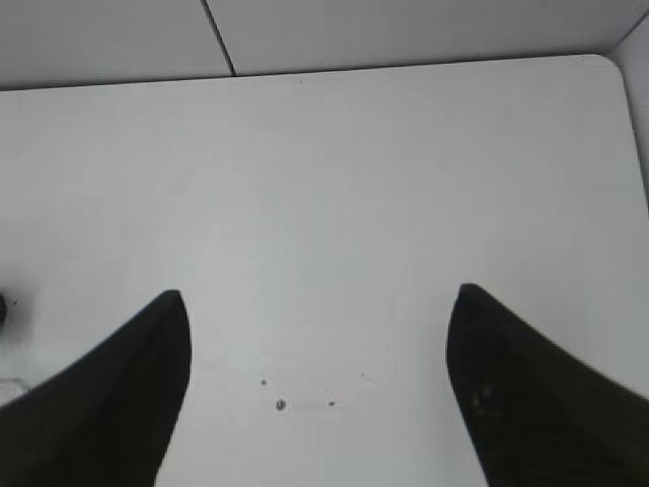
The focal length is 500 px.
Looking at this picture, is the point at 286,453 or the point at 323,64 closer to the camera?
the point at 286,453

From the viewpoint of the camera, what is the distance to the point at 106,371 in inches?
3.23

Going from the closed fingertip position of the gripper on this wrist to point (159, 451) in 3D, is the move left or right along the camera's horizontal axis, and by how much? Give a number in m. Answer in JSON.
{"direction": "left", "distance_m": 0.032}

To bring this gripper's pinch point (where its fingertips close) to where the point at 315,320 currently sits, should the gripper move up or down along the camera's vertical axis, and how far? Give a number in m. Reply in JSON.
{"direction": "down", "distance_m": 0.063}

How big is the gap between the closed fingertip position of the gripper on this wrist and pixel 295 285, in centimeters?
35.3

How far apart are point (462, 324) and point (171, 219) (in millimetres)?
421

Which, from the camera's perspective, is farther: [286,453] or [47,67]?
[47,67]

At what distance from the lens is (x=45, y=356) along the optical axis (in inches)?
18.35

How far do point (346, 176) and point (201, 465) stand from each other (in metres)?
0.295

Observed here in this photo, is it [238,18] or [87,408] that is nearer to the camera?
[87,408]

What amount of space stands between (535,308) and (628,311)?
8.2 cm

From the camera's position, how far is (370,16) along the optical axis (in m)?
0.443

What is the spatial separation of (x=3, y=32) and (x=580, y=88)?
1.785ft

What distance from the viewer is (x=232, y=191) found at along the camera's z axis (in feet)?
1.624

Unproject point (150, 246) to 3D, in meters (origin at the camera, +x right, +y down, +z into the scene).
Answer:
(-0.171, 0.020, 0.486)

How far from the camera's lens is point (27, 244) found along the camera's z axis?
0.490 m

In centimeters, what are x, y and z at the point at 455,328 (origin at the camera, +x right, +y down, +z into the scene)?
(3.0, 2.4, 11.7)

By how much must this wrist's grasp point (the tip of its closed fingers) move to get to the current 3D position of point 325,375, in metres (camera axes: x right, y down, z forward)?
(0.000, 0.112, 0.332)

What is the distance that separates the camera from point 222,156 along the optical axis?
503 mm

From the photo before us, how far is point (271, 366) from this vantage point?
1.497 feet

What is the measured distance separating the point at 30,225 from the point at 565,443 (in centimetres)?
53.4

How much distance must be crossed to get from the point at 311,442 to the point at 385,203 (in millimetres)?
229

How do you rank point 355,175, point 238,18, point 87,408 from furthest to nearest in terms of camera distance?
point 355,175 > point 238,18 > point 87,408

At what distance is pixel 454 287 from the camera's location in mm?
466

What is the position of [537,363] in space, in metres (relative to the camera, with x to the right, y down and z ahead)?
(0.036, 0.024, 0.085)

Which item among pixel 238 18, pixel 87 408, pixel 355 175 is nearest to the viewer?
pixel 87 408

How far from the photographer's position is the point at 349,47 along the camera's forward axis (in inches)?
19.19
